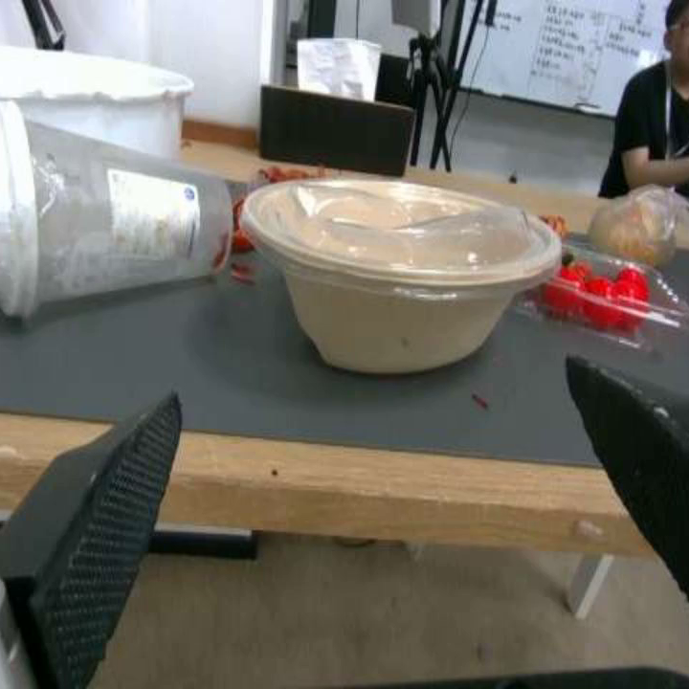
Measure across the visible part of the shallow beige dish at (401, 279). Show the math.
True size ~ 13.0 cm
Edges: (401, 183), (401, 372)
Size in pixels = 372 - 183 = 189 px
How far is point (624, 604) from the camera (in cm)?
120.0
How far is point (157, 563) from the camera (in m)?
1.11
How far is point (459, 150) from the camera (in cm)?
285.8
